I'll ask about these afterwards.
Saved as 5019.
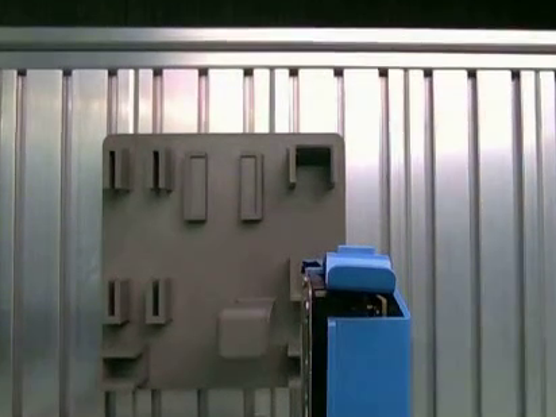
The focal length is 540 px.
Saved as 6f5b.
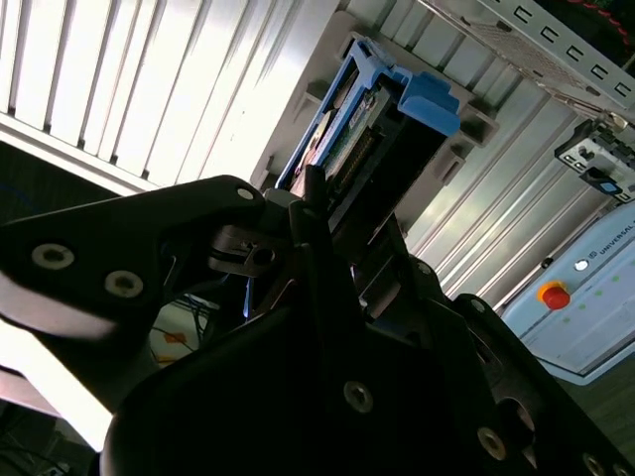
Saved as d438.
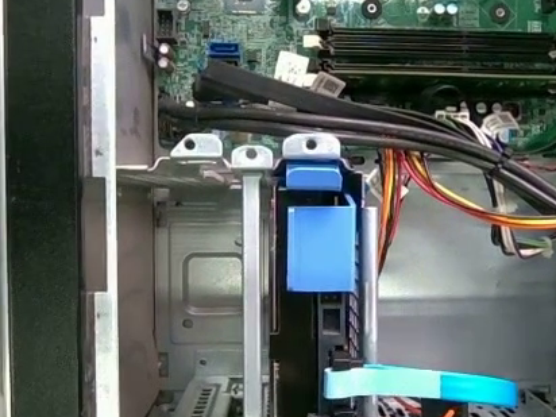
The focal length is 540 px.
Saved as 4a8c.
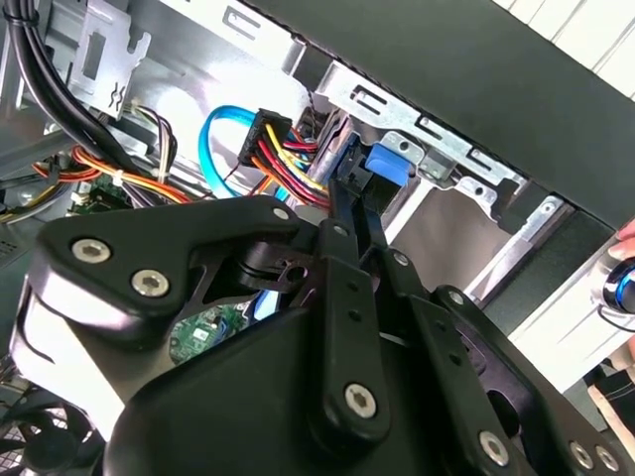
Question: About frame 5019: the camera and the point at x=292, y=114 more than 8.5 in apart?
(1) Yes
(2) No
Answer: 1

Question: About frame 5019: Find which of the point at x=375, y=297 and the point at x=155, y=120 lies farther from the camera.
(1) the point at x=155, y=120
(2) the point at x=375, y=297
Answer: 1

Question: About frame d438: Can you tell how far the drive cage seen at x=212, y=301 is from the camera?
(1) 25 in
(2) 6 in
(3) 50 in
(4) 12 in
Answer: 4

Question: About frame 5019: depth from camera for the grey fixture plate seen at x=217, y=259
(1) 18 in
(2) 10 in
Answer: 1

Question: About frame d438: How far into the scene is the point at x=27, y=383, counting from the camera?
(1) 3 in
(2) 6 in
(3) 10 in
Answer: 2

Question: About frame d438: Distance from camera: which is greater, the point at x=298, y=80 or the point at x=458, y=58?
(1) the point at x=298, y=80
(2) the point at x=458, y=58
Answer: 2

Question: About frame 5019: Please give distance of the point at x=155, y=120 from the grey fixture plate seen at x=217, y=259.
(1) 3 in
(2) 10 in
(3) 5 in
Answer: 3

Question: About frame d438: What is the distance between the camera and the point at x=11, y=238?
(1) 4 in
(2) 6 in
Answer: 2

